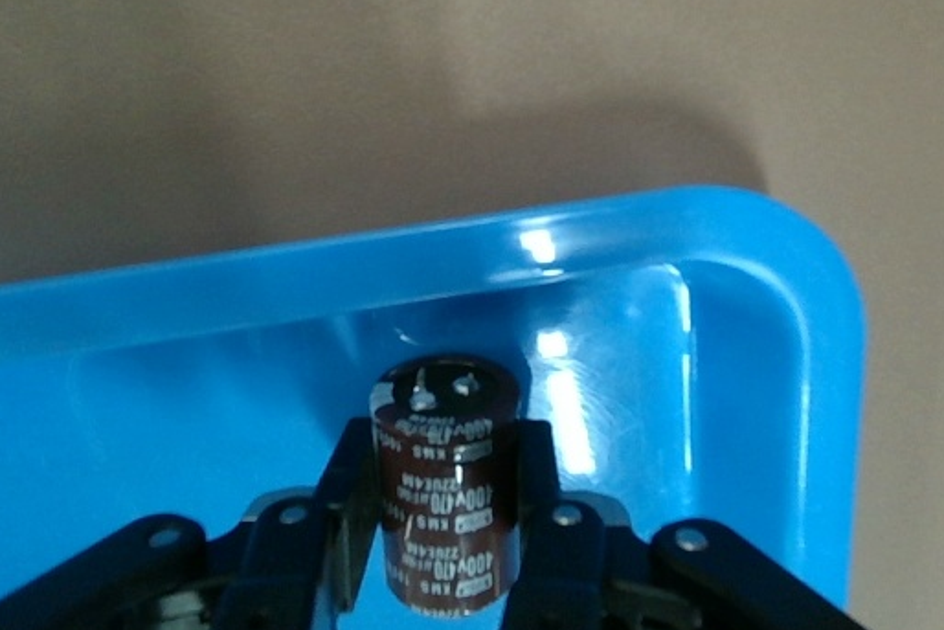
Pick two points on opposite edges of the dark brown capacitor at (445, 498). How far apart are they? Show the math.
Physical size ≈ 5.1 cm
Edges: (445, 355), (445, 614)
Size in pixels = 614 - 355 = 259 px
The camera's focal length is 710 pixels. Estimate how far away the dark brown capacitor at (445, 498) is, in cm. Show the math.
Depth = focal length × physical size / size in pixels = 710 × 5.1 / 259 = 14.0 cm
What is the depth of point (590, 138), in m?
0.149
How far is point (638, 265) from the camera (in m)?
0.123
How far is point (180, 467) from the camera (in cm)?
16.1
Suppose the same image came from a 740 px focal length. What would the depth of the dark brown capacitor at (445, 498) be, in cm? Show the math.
Depth = focal length × physical size / size in pixels = 740 × 5.1 / 259 = 14.6 cm
